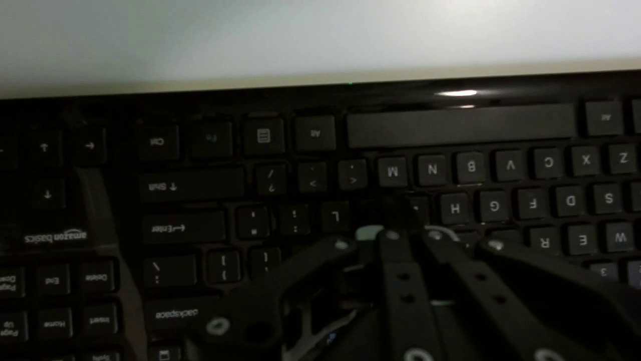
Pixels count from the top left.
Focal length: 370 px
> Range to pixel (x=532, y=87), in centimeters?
approx. 18.0 cm
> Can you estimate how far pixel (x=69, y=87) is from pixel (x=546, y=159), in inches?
approx. 9.2 in
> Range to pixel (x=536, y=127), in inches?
approx. 7.0 in
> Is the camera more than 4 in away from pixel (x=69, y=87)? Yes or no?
yes
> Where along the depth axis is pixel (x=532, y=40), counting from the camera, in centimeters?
approx. 19.1 cm
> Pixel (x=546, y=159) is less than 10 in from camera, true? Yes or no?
yes
